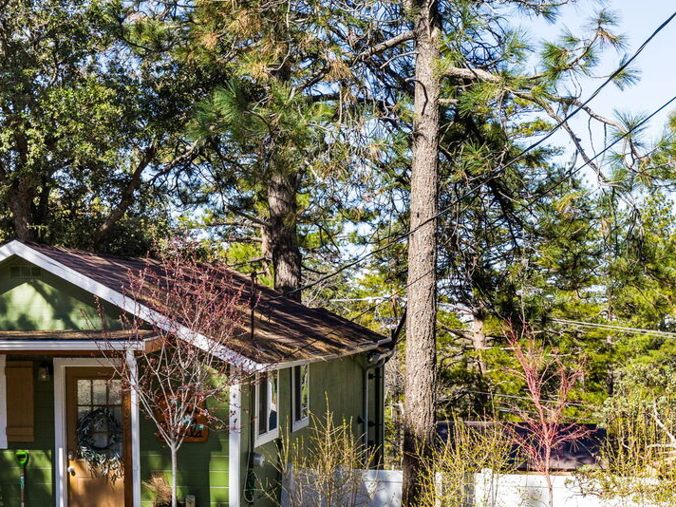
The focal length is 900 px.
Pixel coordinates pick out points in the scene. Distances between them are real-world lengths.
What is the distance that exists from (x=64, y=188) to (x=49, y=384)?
9035mm

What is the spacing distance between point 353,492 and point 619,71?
5.92 m

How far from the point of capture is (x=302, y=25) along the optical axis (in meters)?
13.7

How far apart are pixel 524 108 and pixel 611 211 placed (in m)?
2.13

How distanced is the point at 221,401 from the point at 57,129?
8.54 meters

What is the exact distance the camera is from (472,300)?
55.1 ft

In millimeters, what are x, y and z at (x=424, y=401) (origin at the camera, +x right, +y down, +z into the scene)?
(1233, 2108, 13068)

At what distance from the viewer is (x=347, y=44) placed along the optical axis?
45.6 ft

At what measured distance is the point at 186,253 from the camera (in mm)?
13053

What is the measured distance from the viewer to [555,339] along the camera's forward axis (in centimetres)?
2143

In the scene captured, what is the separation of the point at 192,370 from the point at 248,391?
75 cm

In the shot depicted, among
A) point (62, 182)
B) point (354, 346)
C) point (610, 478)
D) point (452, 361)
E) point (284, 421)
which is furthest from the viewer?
point (452, 361)

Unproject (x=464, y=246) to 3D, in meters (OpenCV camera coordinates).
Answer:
(2.15, -0.13, 15.54)

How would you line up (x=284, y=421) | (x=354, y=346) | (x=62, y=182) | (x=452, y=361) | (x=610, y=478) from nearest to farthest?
(x=610, y=478), (x=284, y=421), (x=354, y=346), (x=62, y=182), (x=452, y=361)

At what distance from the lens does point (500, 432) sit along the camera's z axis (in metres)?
11.7

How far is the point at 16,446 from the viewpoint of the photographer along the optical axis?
37.2 feet

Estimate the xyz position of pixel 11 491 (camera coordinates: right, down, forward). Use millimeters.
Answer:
(-4153, 3034, 11306)

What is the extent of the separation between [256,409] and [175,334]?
1.87m

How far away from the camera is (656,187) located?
11657 millimetres

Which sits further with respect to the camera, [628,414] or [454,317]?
[454,317]

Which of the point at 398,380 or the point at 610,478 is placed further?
the point at 398,380

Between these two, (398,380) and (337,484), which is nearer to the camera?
(337,484)

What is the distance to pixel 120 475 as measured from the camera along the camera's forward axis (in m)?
11.3
